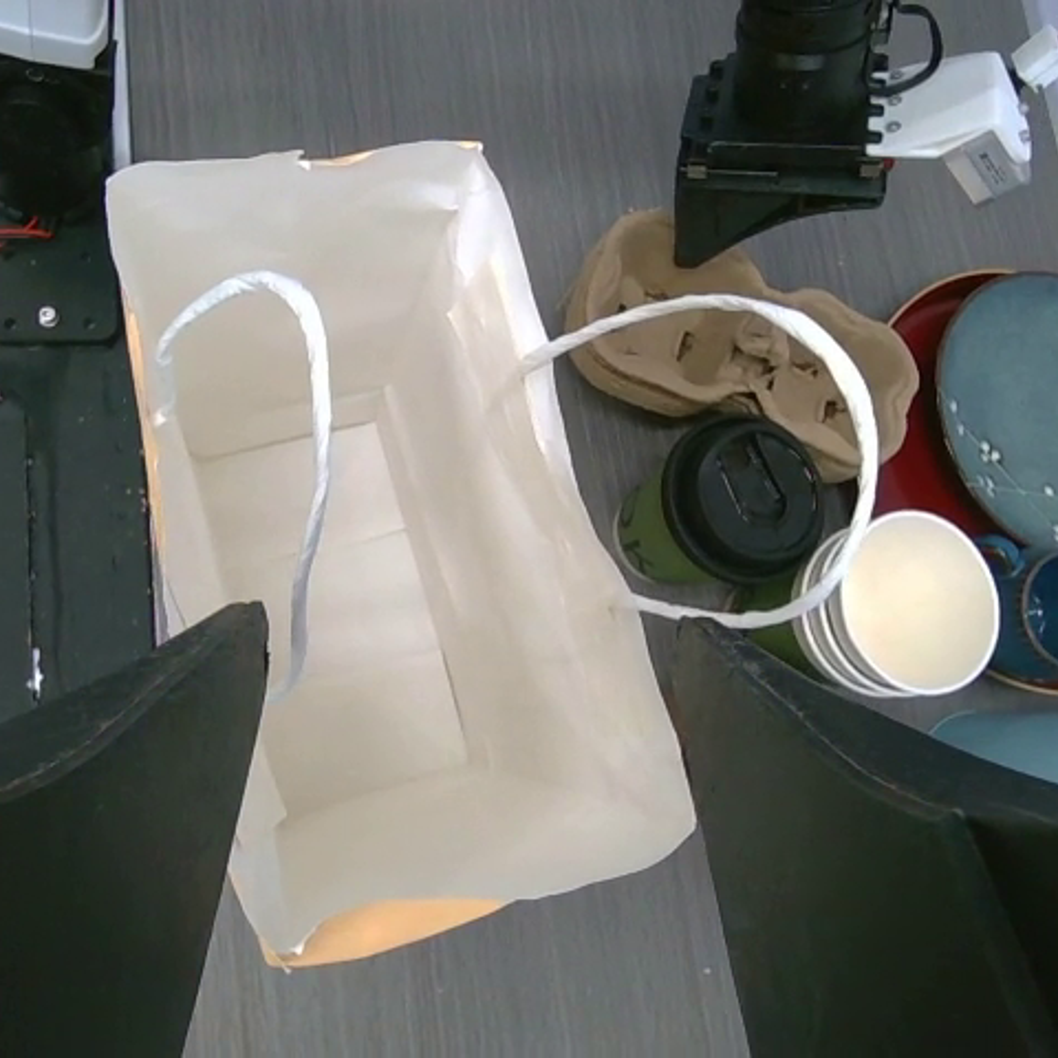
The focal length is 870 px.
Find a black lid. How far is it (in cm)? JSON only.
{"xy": [746, 516], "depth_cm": 42.6}
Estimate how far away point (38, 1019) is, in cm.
7.8
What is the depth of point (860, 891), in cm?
7.7
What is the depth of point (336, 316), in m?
0.322
